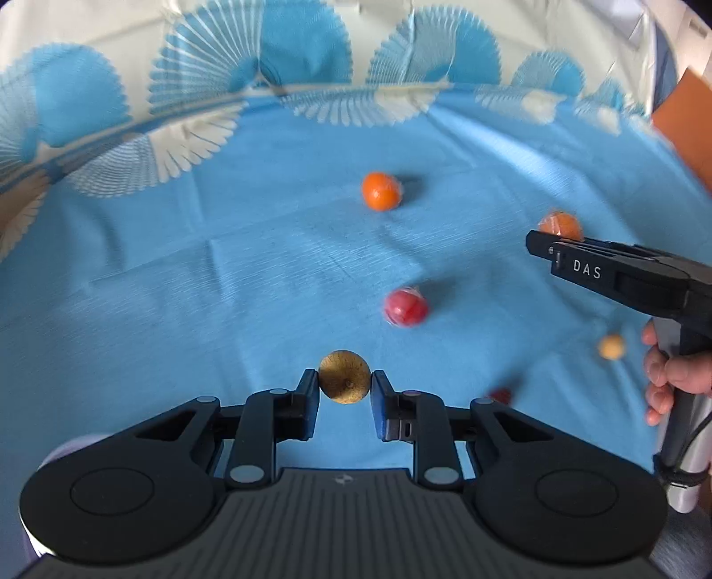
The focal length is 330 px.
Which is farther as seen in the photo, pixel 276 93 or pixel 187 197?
pixel 276 93

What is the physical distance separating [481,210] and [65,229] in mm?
458

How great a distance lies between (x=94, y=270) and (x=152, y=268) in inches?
2.77

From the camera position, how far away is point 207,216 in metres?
0.286

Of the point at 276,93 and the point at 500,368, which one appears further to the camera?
the point at 276,93

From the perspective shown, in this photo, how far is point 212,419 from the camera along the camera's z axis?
0.277ft

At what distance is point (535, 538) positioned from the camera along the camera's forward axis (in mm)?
38

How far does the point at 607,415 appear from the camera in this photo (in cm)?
20.9

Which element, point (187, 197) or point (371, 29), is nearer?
point (187, 197)

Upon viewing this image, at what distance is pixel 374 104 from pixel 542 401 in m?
0.405

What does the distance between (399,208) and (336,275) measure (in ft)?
0.319

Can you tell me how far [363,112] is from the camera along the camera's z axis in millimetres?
387

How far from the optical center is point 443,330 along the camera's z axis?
0.806 feet

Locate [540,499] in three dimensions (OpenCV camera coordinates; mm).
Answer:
(37, 39, 47)

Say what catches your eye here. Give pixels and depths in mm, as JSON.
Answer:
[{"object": "brown fruit", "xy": [344, 377], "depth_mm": 139}, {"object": "blue-clothed desk", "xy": [223, 276], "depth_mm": 257}]

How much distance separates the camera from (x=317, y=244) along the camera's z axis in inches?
10.94

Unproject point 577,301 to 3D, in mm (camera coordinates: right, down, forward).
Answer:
(227, 4, 269)

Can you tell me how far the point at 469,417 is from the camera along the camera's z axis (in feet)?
0.306
